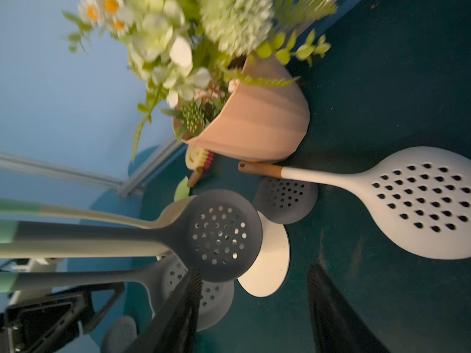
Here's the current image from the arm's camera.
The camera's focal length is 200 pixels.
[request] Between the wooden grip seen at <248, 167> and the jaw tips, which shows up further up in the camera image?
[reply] The wooden grip seen at <248, 167>.
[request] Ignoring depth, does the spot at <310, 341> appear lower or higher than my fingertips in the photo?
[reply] Lower.
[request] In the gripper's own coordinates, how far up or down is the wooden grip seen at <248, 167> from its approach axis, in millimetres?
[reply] Down by 77 millimetres.
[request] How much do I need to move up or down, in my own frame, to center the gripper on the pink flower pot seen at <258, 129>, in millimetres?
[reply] Up by 4 millimetres.
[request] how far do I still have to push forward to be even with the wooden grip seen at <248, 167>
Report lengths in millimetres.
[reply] Around 262 millimetres.
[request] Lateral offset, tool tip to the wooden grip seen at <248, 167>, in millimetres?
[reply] Left by 6 millimetres.
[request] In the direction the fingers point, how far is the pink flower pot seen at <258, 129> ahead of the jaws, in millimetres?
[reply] Around 216 millimetres.
